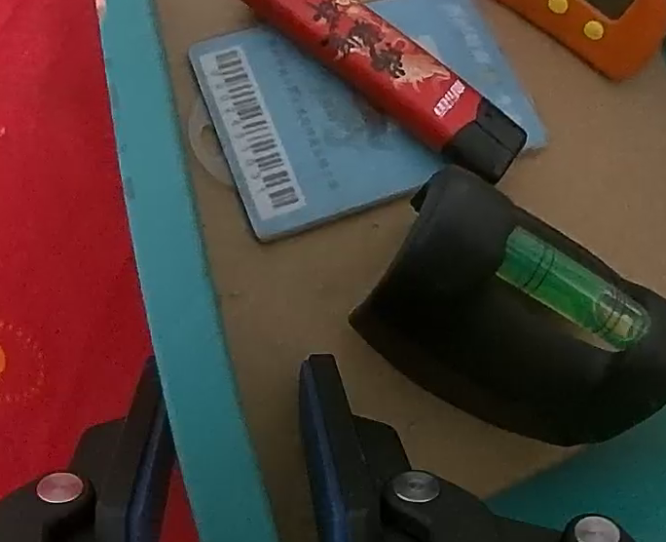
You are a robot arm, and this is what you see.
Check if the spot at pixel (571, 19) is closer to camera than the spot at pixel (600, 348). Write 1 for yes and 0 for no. 0
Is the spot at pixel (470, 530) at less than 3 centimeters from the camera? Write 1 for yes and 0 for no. 0
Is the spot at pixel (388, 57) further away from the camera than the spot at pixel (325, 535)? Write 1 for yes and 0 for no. 1
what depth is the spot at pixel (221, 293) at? Roughly 12.8 centimeters.
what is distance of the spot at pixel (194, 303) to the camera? Its depth is about 7.8 centimeters.
